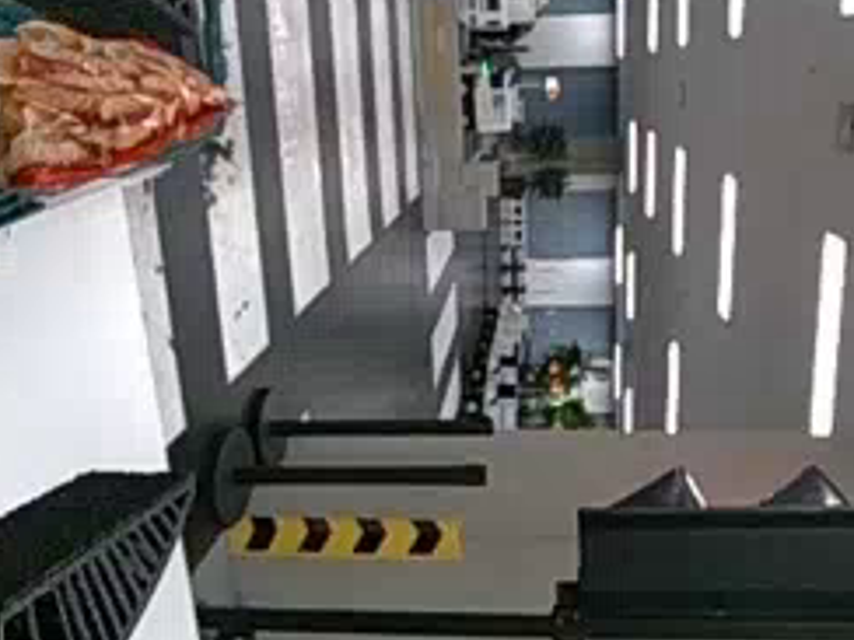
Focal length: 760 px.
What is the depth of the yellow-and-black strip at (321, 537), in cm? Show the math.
Actual size ≈ 78.7 cm
Endpoints: (229, 535), (460, 541)
Size in pixels = √((460 - 229)² + (541 - 535)²) = 231 px
Distance = focal length × actual size / size in pixels = 760 × 78.7 / 231 = 258.9 cm
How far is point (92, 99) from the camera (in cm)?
29.6
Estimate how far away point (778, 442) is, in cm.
307.9
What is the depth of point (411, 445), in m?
3.311
